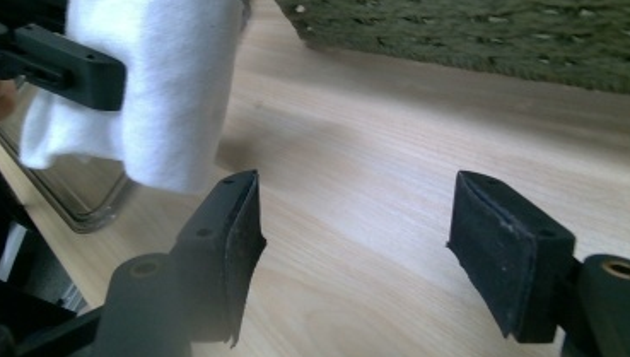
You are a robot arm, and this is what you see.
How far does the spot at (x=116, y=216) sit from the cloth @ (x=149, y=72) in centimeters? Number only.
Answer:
13.6
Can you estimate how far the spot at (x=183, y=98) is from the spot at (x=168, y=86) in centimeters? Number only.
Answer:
0.7
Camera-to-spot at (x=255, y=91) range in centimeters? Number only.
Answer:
22.8
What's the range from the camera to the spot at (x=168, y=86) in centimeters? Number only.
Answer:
14.1
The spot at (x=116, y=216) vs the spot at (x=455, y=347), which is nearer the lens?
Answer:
spot at (x=455, y=347)
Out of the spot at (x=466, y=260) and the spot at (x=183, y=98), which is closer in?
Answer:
spot at (x=466, y=260)
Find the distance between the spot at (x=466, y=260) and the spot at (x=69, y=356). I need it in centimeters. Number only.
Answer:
8.7
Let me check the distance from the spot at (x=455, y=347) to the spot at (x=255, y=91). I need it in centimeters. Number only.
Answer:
17.4
